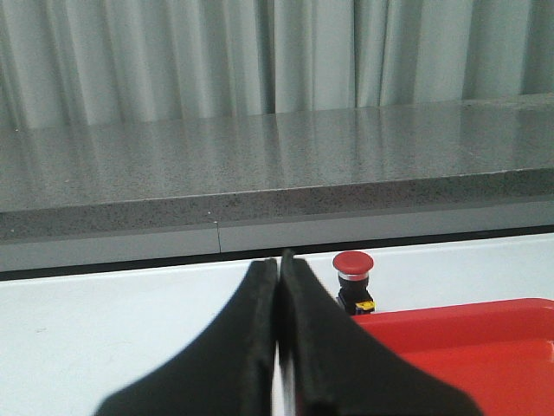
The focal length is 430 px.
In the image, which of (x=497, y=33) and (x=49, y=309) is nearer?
(x=49, y=309)

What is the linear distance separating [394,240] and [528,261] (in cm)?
16.1

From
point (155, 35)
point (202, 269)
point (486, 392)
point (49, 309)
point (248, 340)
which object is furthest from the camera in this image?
point (155, 35)

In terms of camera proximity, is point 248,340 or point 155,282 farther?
point 155,282

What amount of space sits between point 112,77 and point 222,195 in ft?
2.337

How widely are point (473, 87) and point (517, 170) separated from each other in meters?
0.635

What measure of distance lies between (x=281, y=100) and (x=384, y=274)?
0.658m

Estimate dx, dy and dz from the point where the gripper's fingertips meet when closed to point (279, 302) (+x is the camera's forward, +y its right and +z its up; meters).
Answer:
(-0.013, 0.001, 0.006)

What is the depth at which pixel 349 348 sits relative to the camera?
6.9 centimetres

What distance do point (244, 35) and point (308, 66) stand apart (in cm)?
17.0

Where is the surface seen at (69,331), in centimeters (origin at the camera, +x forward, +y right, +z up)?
(44.5, -21.5, -14.5)

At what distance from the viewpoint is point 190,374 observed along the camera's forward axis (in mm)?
61

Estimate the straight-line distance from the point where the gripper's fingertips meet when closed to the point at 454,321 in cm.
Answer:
32.9

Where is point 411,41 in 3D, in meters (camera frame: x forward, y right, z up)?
(1.063, 0.331, 0.369)

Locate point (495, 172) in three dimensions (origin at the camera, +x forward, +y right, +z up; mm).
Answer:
(551, 279, 24)

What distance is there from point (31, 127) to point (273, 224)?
31.90 inches

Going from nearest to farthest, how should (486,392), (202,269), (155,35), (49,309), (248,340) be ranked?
(248,340) → (486,392) → (49,309) → (202,269) → (155,35)

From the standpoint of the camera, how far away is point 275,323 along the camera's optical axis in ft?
0.327

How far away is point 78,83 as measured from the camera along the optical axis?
1070 mm

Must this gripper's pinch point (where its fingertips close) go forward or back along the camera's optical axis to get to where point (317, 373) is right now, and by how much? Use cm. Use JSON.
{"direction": "back", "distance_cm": 5.5}

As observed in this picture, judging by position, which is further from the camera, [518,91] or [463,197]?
[518,91]

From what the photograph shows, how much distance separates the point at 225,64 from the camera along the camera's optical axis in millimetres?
1067

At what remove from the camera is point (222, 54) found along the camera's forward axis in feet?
3.464

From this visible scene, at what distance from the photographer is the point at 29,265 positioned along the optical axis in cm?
55.2

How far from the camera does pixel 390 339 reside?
0.387 m

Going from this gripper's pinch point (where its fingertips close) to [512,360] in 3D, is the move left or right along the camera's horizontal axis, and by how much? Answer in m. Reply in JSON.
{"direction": "right", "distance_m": 0.204}

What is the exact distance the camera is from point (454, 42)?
1046 mm
